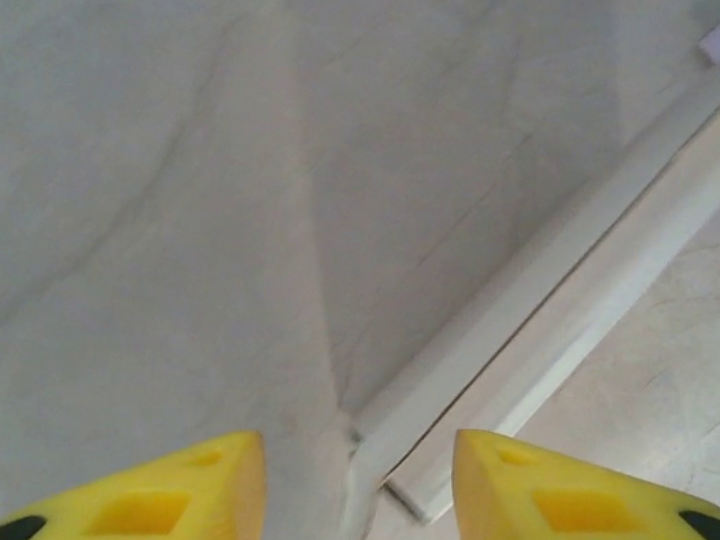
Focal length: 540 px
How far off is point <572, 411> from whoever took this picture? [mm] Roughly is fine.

Approximately 284 millimeters.

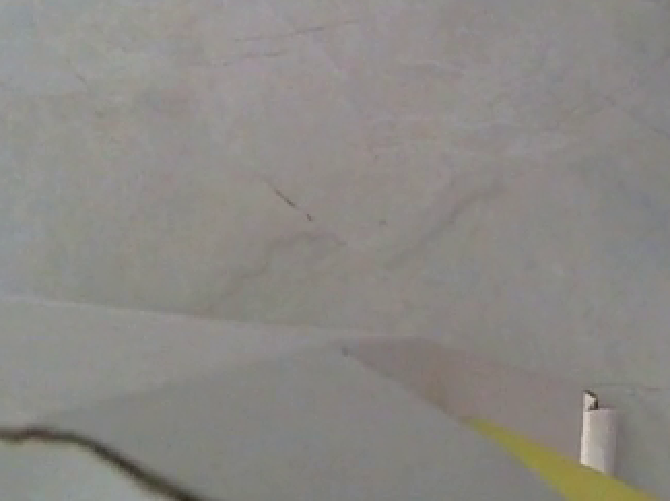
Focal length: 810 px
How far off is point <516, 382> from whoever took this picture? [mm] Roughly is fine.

Approximately 208 millimeters.

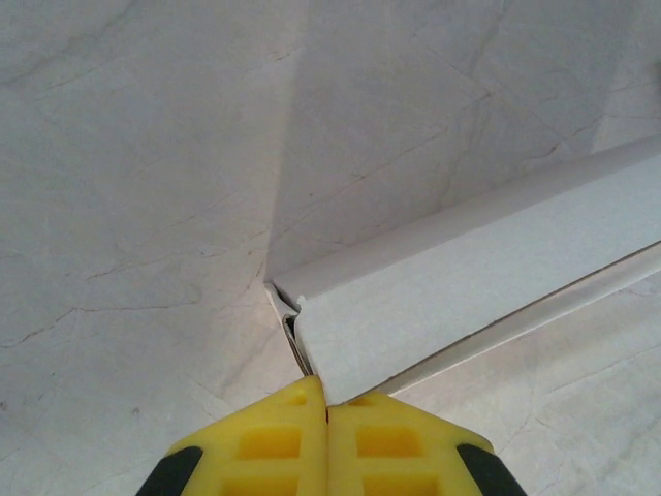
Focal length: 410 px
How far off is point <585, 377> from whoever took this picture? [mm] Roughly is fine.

Approximately 253 millimeters.

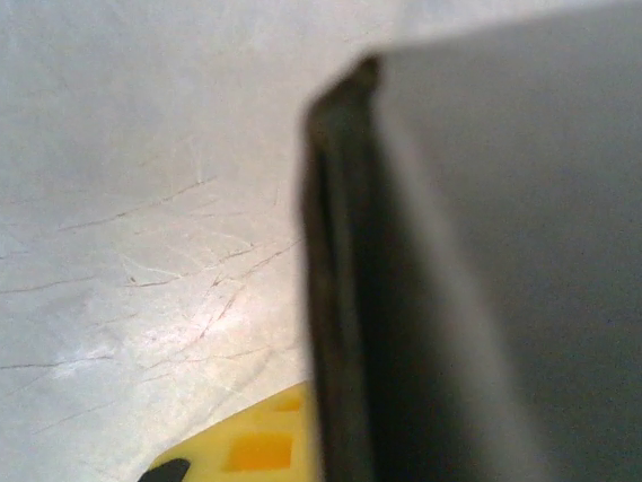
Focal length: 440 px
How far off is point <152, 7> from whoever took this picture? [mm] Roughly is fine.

Approximately 111 millimeters.

